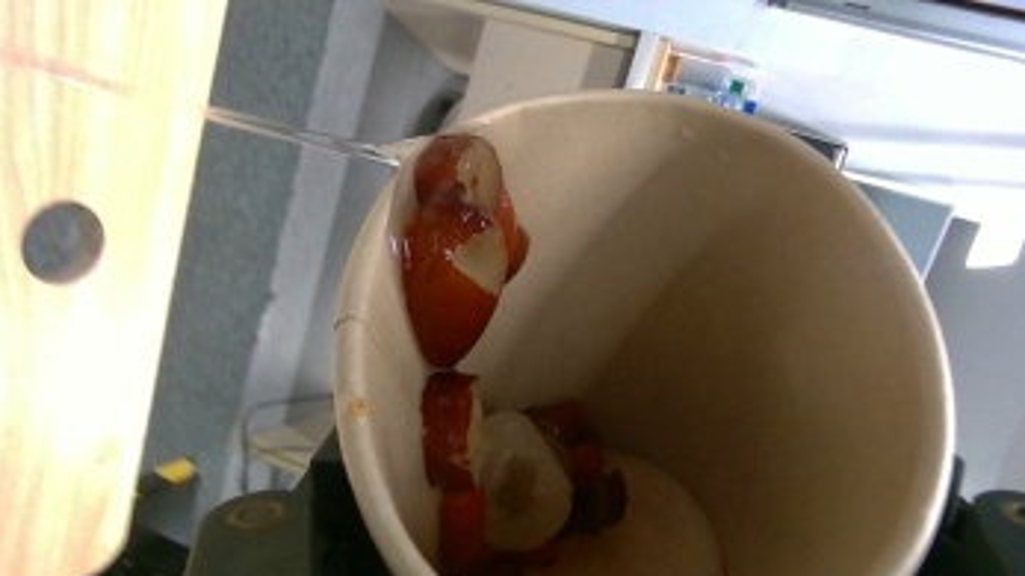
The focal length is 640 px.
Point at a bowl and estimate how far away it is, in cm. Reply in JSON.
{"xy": [716, 308], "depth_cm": 12.5}
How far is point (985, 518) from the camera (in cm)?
6.6
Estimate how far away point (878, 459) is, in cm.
8.2
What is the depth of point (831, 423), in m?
0.093
